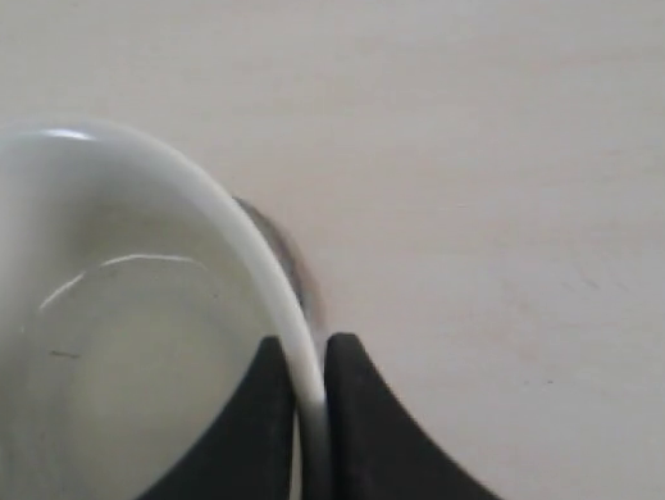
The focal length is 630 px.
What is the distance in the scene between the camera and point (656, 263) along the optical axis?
0.920 feet

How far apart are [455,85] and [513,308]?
0.385ft

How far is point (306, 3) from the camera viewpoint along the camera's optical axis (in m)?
0.370

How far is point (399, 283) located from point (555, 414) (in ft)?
0.302

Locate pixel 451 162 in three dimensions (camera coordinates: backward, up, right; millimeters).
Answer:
(-322, 45, 61)

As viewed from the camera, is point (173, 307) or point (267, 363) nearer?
point (267, 363)

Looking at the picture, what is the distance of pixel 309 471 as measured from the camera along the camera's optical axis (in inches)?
4.05

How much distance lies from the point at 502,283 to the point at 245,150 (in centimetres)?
16.8

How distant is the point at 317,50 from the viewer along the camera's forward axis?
0.363 m

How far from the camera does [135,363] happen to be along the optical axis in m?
0.154

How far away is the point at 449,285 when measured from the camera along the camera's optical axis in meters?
0.315

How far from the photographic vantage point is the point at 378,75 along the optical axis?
0.345m

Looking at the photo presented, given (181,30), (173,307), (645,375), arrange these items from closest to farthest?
(173,307)
(645,375)
(181,30)

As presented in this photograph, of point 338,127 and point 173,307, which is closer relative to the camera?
point 173,307

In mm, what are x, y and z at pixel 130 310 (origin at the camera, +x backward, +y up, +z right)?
(-156, -15, -50)

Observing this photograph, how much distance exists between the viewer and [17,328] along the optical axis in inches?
6.22

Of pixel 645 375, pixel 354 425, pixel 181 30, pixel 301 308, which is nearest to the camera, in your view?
pixel 354 425

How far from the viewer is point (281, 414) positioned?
8.8cm

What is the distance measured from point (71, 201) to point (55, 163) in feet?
0.038

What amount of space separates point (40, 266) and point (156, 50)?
293 mm

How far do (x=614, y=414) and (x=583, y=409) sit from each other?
12mm

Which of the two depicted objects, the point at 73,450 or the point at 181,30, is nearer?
the point at 73,450

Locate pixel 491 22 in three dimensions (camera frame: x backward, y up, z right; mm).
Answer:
(-324, 117, 82)
